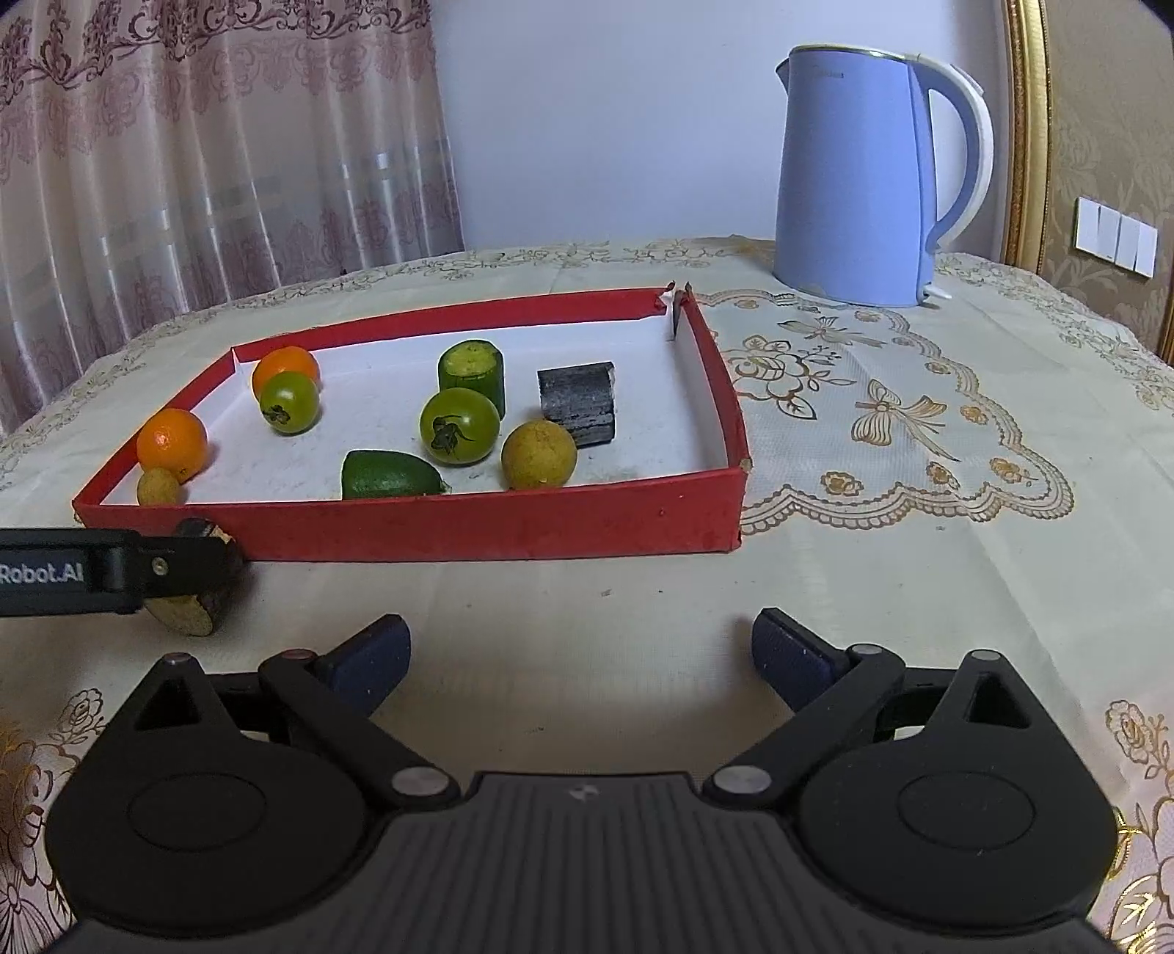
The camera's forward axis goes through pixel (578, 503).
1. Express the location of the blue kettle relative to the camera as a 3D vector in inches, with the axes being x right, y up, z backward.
(8.8, 8.3, -14.7)
